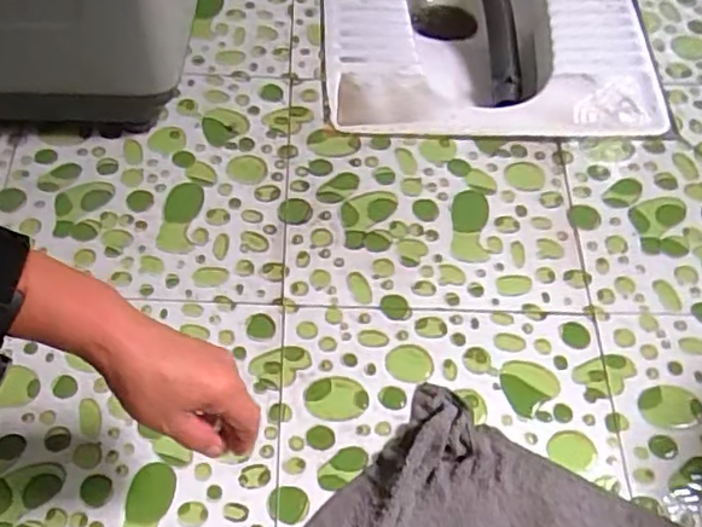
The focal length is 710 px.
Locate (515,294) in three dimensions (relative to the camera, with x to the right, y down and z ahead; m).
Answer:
(0.159, 0.031, 0.715)

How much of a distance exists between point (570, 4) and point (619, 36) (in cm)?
8.3

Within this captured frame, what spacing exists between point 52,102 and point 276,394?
14.71 inches

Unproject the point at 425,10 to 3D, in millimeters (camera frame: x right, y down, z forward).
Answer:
(115, -400, 1146)

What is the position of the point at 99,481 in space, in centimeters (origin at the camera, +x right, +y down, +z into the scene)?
(-21.4, 18.6, 58.1)

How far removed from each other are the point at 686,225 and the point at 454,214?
23.9 centimetres

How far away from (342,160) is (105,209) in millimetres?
260

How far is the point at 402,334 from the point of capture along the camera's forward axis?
26.81 inches

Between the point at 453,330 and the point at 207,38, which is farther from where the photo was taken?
the point at 207,38

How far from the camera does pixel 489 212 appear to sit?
76.3 centimetres

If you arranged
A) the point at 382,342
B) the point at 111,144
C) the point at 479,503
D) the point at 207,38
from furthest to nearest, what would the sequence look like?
the point at 207,38, the point at 111,144, the point at 382,342, the point at 479,503

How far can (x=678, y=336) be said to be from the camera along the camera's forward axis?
2.309ft

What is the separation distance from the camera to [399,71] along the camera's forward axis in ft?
2.818

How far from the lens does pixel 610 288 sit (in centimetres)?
72.8

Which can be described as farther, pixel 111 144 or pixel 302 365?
pixel 111 144

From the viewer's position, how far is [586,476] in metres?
0.628

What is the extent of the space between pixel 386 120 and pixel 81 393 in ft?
1.465

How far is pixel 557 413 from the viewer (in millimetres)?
655

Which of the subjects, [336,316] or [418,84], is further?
[418,84]

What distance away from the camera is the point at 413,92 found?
0.850 meters

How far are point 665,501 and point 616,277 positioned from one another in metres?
0.217

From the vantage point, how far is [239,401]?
44.6 centimetres

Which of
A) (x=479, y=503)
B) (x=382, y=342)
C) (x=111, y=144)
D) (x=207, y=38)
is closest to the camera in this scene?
(x=479, y=503)
